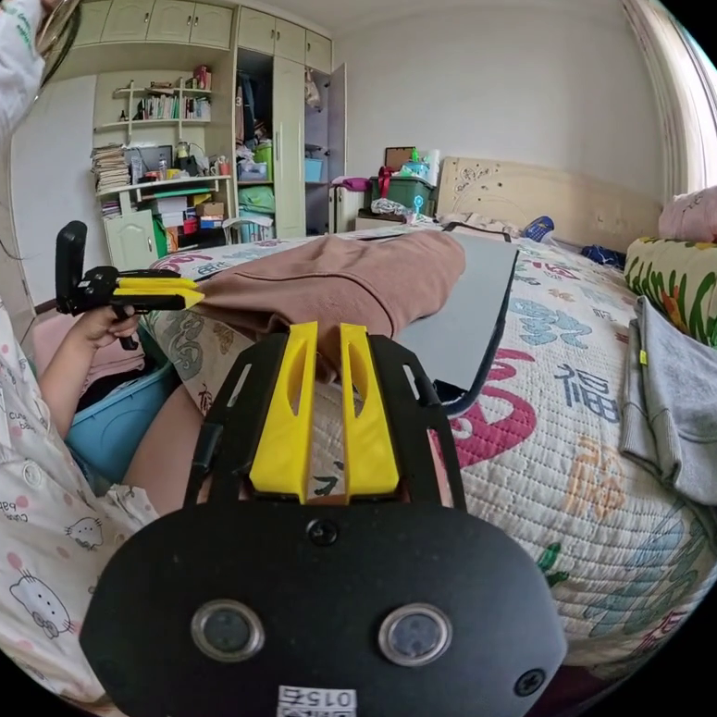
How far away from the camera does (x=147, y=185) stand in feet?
5.10

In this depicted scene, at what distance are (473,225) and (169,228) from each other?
305.5cm

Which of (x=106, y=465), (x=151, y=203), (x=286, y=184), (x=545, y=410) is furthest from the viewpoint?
(x=286, y=184)

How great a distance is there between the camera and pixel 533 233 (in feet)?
6.54

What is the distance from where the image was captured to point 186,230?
7.470 ft

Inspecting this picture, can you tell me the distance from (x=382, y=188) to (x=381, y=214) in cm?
35.2

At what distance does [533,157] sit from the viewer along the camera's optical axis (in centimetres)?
181.8

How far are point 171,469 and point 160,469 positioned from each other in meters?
0.03

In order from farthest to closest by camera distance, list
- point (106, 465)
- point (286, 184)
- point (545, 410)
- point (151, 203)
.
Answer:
point (286, 184) → point (151, 203) → point (106, 465) → point (545, 410)

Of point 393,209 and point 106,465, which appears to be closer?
point 106,465

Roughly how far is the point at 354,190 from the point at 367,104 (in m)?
1.33

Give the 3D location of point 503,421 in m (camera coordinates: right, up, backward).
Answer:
(0.146, -0.064, -0.241)

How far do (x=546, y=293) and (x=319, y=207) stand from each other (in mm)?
3575

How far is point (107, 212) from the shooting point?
144.6 centimetres

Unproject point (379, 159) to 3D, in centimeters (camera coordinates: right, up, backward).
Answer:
(32.9, 244.4, -269.5)

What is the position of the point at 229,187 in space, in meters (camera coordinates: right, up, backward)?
(-1.346, 1.819, -2.210)

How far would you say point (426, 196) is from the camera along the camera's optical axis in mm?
2454

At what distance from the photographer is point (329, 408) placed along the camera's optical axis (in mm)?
290

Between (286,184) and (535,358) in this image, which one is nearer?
(535,358)

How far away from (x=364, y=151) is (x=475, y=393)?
11.952 ft

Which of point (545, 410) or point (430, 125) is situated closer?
point (545, 410)

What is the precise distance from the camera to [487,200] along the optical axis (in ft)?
7.28

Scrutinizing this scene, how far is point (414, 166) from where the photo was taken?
230.5 centimetres
